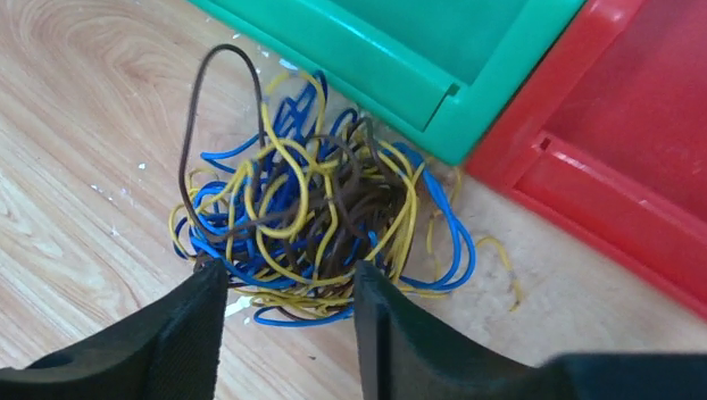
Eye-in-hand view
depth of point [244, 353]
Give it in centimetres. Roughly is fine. 20 centimetres
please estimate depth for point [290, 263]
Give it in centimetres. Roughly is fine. 16 centimetres
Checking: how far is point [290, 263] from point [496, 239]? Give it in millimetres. 81 millimetres
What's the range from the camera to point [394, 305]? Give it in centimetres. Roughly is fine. 10 centimetres
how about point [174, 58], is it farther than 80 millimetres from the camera Yes
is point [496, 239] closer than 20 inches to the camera Yes
